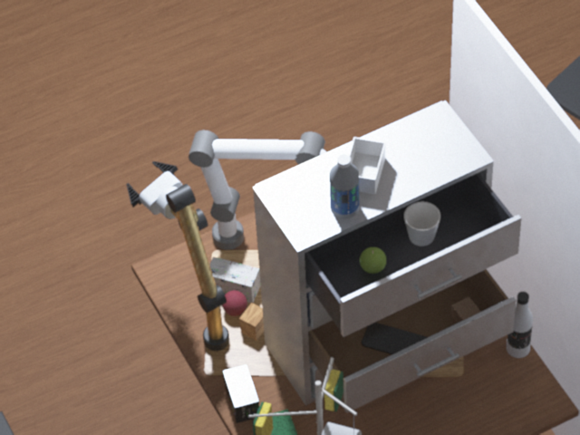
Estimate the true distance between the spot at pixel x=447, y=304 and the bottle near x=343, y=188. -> 2.1 ft
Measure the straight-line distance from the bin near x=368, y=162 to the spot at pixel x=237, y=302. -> 2.3 ft
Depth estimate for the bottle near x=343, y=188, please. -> 15.5 ft
